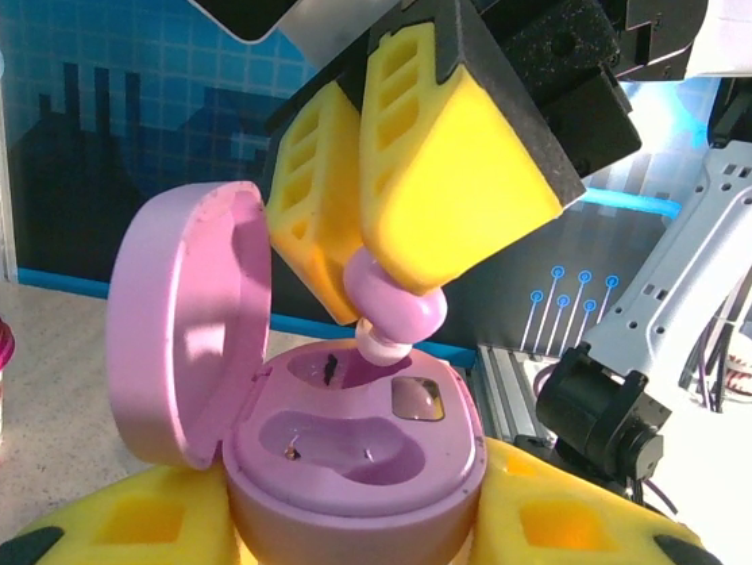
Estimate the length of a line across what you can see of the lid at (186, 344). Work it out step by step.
Actual span ≈ 3.8 cm
Opposite edges: (182, 463), (193, 184)
Span in the image = √((193 - 182)² + (463 - 184)²) = 279 px
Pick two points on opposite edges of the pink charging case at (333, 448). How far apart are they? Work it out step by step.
Actual span ≈ 6.0 cm
Opposite edges: (120, 251), (452, 558)
Span in the image = √((452 - 120)² + (558 - 251)²) = 452 px
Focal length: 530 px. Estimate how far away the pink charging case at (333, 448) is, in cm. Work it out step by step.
Distance from the camera = focal length · actual span / span in the image = 530 · 6.0 / 452 = 7.0 cm
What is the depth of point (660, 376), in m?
0.38
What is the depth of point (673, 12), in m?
0.21
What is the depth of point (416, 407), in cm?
8.5
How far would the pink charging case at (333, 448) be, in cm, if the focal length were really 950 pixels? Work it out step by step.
Distance from the camera = focal length · actual span / span in the image = 950 · 6.0 / 452 = 12.6 cm
